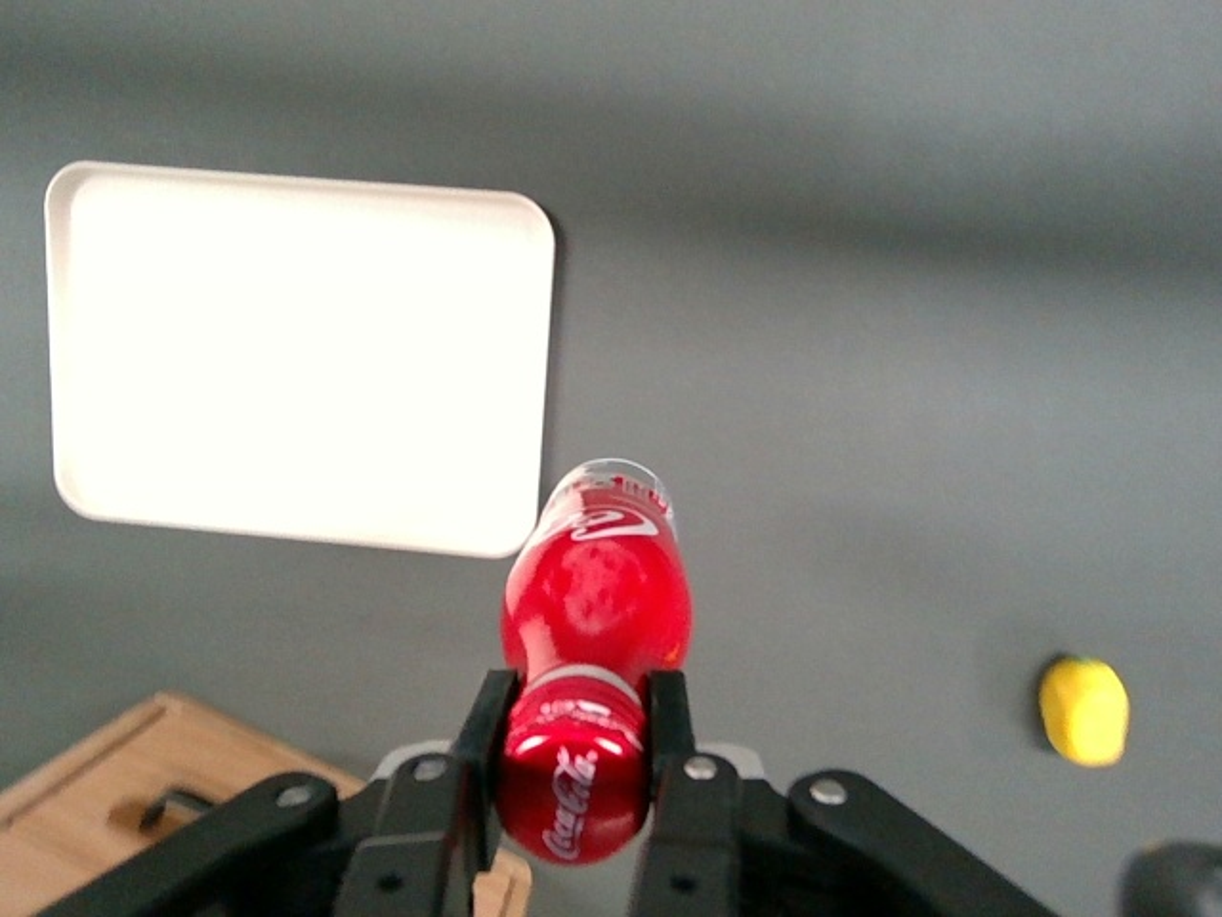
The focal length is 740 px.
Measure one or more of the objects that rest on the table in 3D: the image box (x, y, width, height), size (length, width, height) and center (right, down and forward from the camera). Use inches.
- yellow object: [1039, 657, 91, 111]; [2.9, 2.0, 1.6]; [13.9, 7.3, 21.4] in

